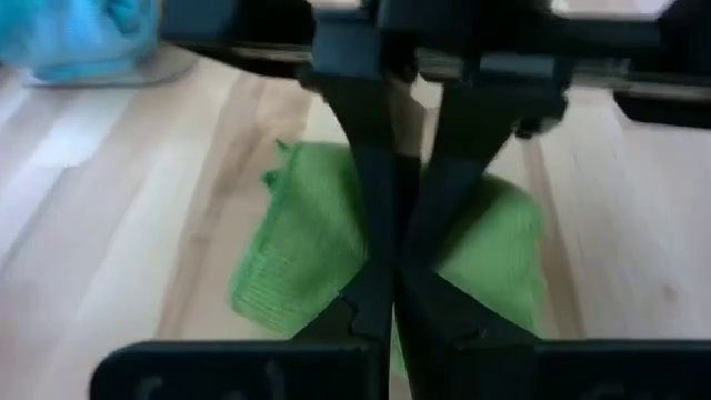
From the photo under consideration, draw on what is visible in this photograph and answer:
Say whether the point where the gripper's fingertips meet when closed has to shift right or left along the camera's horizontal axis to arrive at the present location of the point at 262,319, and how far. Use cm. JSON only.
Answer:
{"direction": "left", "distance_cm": 4.1}

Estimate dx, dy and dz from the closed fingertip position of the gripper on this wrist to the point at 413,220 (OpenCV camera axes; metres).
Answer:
(0.007, -0.013, 0.003)

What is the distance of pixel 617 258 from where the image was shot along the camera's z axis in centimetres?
15.4

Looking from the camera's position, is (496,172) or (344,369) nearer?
(344,369)

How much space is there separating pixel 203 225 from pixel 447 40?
0.15 m

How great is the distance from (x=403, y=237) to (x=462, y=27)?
0.214ft

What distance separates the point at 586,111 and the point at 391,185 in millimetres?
159

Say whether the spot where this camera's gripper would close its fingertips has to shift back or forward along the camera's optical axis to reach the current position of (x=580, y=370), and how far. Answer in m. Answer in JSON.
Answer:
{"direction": "back", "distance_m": 0.074}

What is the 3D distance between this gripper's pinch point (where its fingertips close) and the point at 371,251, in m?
0.01

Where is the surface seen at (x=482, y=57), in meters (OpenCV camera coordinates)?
(0.035, -0.041, 0.101)

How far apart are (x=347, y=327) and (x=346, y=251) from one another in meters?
0.06

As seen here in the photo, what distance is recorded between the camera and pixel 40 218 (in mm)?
202

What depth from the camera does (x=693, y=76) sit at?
0.277 ft

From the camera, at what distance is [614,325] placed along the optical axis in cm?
14.0

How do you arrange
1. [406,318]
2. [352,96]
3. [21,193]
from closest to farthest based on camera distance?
[406,318]
[352,96]
[21,193]

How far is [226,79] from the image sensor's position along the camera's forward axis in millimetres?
260

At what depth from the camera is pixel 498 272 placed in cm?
11.2

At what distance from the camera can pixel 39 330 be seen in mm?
163

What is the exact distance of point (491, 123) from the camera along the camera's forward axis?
9.3 centimetres

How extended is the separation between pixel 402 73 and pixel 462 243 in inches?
2.25

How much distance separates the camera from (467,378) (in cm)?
5.1

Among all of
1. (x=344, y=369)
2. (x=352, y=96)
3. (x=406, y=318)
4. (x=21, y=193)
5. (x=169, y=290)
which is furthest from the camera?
(x=21, y=193)

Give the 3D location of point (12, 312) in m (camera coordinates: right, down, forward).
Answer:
(-0.165, 0.053, 0.170)

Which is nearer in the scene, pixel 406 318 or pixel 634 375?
pixel 634 375

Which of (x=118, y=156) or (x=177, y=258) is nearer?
(x=177, y=258)

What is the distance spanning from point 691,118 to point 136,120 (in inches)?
11.51

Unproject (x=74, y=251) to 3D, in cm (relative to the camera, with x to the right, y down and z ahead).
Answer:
(-14.9, 2.6, 18.7)
